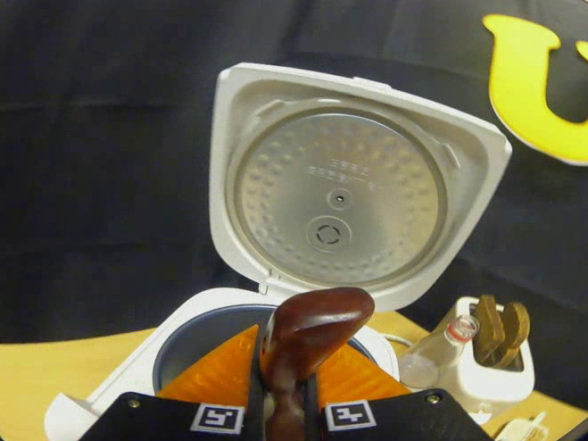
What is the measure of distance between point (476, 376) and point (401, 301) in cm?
13.8

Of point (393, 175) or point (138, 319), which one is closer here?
point (393, 175)

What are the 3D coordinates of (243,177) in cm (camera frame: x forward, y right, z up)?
(24.3, -4.4, 4.2)

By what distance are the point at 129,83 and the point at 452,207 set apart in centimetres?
83.1

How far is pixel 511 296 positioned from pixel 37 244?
1.378 meters

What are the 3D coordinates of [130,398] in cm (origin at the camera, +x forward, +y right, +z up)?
(6.3, -5.1, -6.6)

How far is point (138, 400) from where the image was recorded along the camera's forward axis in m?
0.064

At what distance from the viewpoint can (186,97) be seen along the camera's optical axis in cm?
61.6

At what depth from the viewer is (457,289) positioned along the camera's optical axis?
50.3 cm

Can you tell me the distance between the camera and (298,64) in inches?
23.25

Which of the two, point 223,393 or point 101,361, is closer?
point 223,393

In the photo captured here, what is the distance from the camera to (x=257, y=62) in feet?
1.858

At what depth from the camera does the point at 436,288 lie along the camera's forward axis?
545 millimetres

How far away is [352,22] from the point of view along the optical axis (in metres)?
0.502

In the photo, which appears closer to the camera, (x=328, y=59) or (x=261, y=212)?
(x=261, y=212)

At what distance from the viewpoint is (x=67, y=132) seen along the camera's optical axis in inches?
24.39

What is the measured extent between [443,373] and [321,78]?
1.101ft

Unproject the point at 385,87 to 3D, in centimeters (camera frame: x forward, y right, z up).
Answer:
(17.2, 6.4, 10.3)

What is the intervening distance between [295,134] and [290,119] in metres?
0.014

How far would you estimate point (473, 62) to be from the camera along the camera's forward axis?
0.391m

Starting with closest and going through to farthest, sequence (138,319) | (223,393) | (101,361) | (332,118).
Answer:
(223,393) → (332,118) → (101,361) → (138,319)

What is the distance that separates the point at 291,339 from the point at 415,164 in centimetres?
16.8

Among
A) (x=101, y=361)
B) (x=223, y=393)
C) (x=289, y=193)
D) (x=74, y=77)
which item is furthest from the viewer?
(x=74, y=77)
